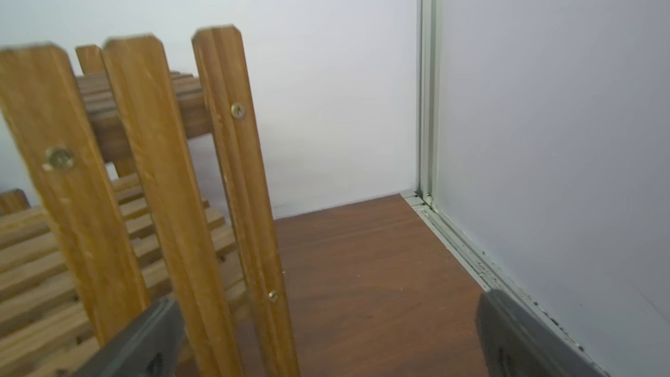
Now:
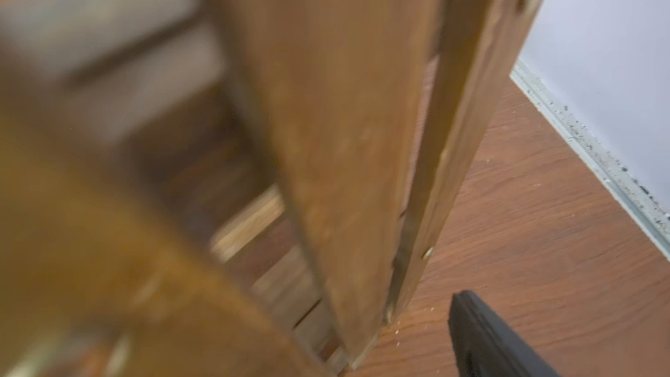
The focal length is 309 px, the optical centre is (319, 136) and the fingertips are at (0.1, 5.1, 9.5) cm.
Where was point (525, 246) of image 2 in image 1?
[426, 363]
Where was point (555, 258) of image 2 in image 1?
[454, 373]
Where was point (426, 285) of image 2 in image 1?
out of view
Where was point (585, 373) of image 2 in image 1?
out of view
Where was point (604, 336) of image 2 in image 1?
out of view
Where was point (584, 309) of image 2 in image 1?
out of view
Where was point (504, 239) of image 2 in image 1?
[408, 357]
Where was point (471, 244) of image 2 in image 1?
[378, 362]
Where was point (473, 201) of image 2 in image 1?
[384, 323]
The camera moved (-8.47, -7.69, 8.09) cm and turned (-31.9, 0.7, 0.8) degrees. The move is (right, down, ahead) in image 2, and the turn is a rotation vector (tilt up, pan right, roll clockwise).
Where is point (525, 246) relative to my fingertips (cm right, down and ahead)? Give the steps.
Same point in image 1: (426, 363)
Lens distortion: small
With the camera's turn undone = (426, 363) rotated by (31.9, -0.7, -0.8) degrees = (403, 158)
Shift in x = 403 - 525 = -122 px
Pixels from centre = 403 - 319 = 84 px
Depth = (focal length × move right - pixels from centre × move ahead) / shift = (309 × (-8.47) - 84 × 8.09) / (-122) = (-2617.23 - 679.56) / (-122) = -3296.79 / (-122) = 27.0 cm
Right of the camera ≈ 18.0 cm
Down from the camera ≈ 8.9 cm
Offset = (right, down, depth) - fingertips = (18.0, 8.9, 27.0) - (0.1, 5.1, 9.5) = (17.9, 3.8, 17.5) cm
Between the fingers? no
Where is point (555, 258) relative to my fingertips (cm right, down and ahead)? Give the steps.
Same point in image 1: (454, 373)
Lens distortion: small
With the camera's turn undone = (454, 373) rotated by (31.9, -0.7, -0.8) degrees = (424, 164)
Shift in x = 424 - 555 = -131 px
Pixels from centre = 424 - 319 = 105 px
Depth = (focal length × move right - pixels from centre × move ahead) / shift = (309 × (-8.47) - 105 × 8.09) / (-131) = (-2617.23 - 849.45) / (-131) = -3466.68 / (-131) = 26.5 cm
Right of the camera ≈ 20.3 cm
Down from the camera ≈ 9.8 cm
Offset = (right, down, depth) - fingertips = (20.3, 9.8, 26.5) - (0.1, 5.1, 9.5) = (20.2, 4.7, 17.0) cm
Between the fingers? no
